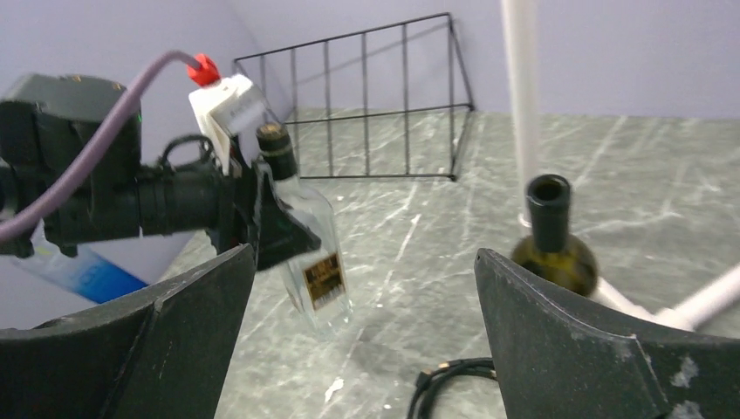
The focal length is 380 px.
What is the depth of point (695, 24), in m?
0.499
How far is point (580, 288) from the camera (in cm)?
30.6
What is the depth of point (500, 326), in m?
0.117
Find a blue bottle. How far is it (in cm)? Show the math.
Location: (85, 274)
Edge pixels: (71, 291), (90, 249)
Size in pixels = sqrt((90 - 71)**2 + (291 - 249)**2) = 46 px
Real size ~ 6.3 cm
Distance from the camera = focal length * real size / size in pixels = 380 * 6.3 / 46 = 52.0 cm
